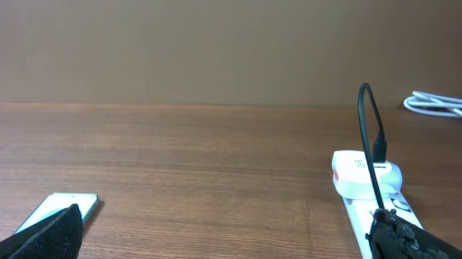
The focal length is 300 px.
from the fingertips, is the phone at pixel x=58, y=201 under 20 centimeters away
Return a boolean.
False
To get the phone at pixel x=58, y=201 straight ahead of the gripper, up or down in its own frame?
Down
